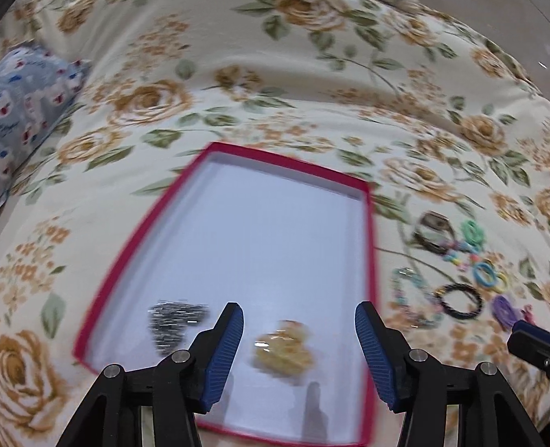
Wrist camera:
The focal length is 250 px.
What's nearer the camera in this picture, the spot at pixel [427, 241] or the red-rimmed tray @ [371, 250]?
the red-rimmed tray @ [371, 250]
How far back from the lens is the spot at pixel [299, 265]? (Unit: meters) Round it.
approx. 0.23 m
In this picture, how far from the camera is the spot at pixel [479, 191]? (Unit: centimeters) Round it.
approx. 39 cm
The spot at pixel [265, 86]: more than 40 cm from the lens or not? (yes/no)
yes
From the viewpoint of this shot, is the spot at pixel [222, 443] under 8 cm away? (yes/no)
no
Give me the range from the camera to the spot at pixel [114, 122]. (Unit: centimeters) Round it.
approx. 41 cm
